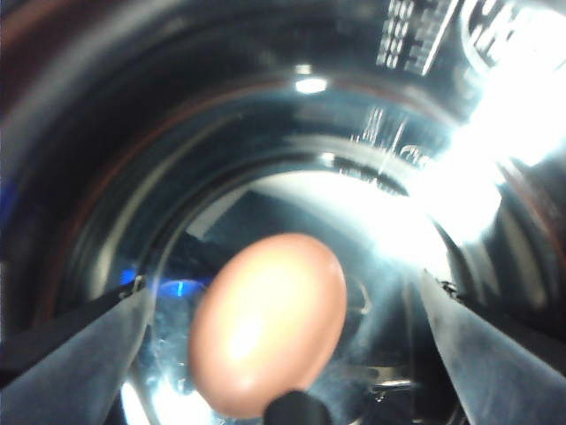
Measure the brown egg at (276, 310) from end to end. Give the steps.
True span: about 5.4 cm
Opposite edges: (212, 408), (322, 243)
Apparent span = sqrt((322 - 212)^2 + (408 - 243)^2) = 198 px
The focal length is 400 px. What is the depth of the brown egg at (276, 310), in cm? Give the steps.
Distance = focal length * true span / apparent span = 400 * 5.4 / 198 = 10.9 cm
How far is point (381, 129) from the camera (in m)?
0.158
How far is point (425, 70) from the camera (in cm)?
12.9
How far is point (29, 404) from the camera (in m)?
0.072
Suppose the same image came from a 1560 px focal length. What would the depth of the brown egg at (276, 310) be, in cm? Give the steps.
Distance = focal length * true span / apparent span = 1560 * 5.4 / 198 = 42.5 cm
